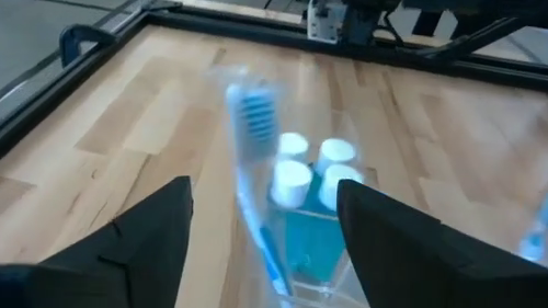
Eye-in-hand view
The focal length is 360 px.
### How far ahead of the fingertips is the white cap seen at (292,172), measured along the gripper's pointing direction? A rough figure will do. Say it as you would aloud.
Ten centimetres

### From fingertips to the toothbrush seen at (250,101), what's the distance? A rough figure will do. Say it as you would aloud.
Three centimetres

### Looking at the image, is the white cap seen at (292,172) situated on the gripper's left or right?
Right

